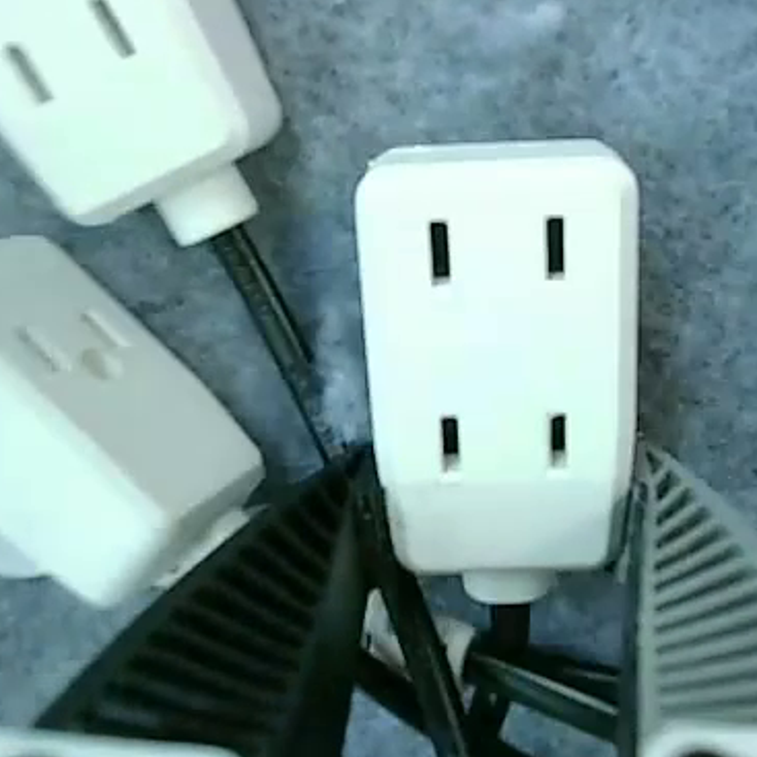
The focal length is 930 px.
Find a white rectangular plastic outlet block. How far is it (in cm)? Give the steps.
Location: (496, 337)
Endpoints: (368, 361), (636, 353)
Size in pixels = sqrt((636 - 368)**2 + (361 - 353)**2) = 268 px
True size ~ 3.1 cm
Depth = focal length * true size / size in pixels = 930 * 3.1 / 268 = 10.8 cm
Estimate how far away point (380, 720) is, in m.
0.16
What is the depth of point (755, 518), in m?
0.14
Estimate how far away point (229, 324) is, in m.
0.14
